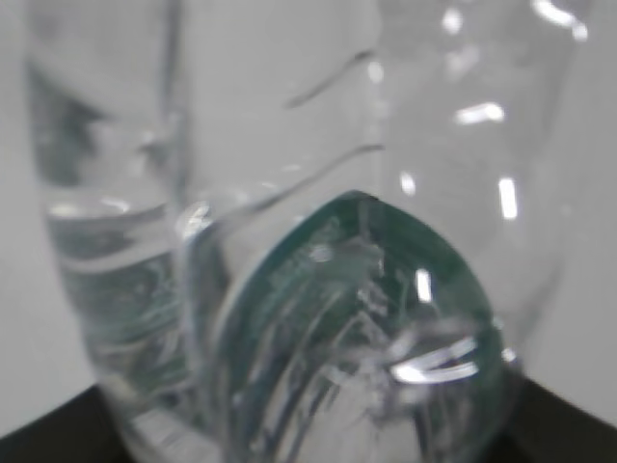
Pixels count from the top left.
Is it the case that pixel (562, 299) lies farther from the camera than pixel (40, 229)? No
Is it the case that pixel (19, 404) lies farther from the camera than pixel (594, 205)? Yes
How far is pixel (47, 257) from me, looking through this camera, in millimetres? 337 millimeters
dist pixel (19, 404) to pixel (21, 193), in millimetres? 143 millimeters
